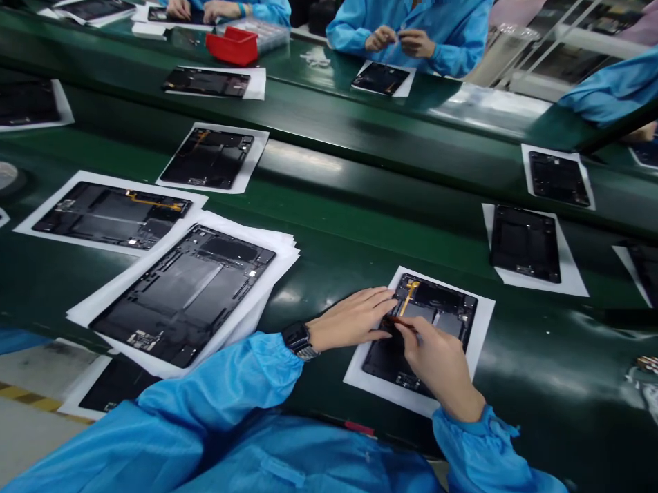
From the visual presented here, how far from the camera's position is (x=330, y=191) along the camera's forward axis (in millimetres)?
507

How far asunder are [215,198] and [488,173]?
71.5 cm

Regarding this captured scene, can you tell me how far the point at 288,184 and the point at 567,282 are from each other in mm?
682

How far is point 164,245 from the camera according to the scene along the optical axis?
1.093ft

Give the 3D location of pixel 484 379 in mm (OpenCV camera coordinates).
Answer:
(263, 301, 369)

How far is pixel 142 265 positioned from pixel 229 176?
31.5cm

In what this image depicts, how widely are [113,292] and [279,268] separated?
239 mm

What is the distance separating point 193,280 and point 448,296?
455 mm

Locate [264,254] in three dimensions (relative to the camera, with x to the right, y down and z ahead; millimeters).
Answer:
(-109, 19, 351)

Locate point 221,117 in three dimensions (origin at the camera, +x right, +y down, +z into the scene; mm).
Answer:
(-290, -455, 569)

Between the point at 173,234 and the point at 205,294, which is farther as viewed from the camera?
the point at 173,234

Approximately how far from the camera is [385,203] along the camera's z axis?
1.681 ft

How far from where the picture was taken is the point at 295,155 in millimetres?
554

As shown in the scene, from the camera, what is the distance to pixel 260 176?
1.667ft

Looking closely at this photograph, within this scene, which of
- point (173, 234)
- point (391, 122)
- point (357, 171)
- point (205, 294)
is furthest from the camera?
point (391, 122)

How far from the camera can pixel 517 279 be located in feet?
1.532

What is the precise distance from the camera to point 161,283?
0.311m

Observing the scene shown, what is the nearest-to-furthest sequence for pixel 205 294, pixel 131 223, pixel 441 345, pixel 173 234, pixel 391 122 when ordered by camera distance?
pixel 441 345, pixel 205 294, pixel 173 234, pixel 131 223, pixel 391 122

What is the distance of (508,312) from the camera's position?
42.7cm

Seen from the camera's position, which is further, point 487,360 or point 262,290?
point 487,360

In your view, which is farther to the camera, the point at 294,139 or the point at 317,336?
the point at 294,139

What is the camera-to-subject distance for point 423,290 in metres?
0.420

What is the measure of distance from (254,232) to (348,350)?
0.312 metres
